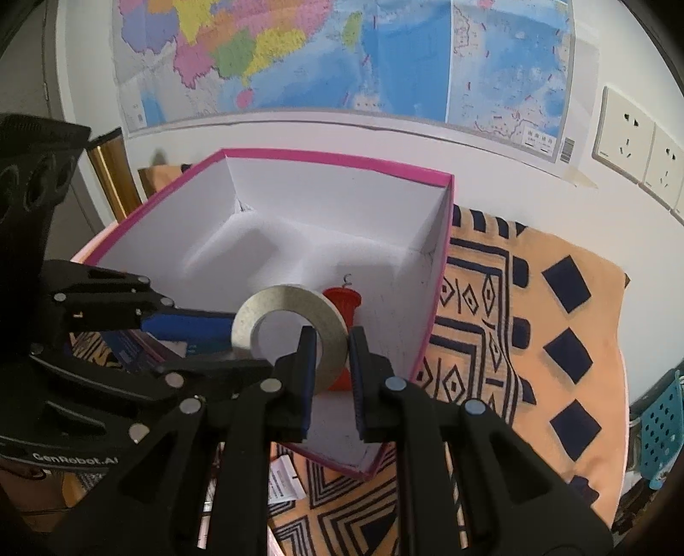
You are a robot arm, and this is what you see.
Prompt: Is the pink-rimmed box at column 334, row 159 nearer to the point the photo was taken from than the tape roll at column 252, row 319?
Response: No

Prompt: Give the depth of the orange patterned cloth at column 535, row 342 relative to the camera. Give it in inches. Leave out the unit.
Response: 7.9

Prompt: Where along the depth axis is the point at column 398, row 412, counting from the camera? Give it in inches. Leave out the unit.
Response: 2.7

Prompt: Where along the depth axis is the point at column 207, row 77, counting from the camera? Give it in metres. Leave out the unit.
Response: 0.305

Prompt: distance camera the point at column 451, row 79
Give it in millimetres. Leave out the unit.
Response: 194

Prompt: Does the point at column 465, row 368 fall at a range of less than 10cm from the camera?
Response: No

